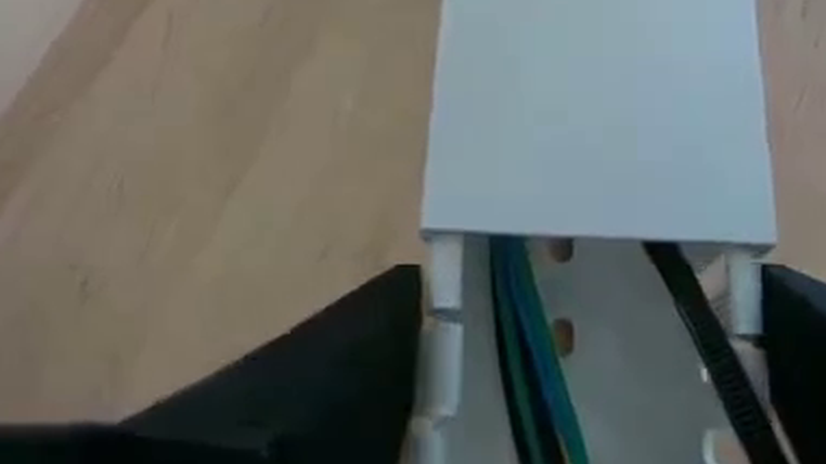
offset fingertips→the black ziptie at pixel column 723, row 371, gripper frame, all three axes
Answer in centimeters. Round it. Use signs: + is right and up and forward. (+2, +0, -2)
